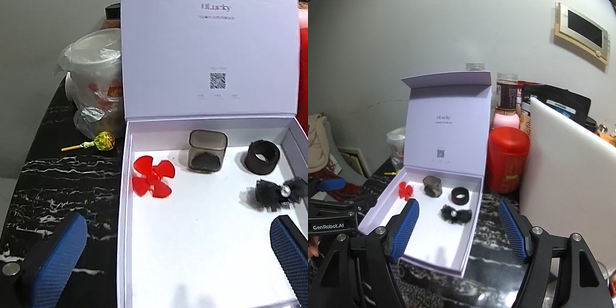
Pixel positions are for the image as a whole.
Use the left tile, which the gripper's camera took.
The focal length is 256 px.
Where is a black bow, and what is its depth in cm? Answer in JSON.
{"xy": [279, 193], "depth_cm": 26.8}
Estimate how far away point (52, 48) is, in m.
0.47
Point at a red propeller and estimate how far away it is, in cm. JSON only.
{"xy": [153, 177], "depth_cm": 29.0}
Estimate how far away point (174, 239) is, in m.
0.26
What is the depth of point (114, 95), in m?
0.31
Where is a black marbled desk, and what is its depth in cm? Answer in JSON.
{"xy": [60, 180], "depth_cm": 31.5}
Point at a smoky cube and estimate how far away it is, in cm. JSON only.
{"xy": [207, 151], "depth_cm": 29.7}
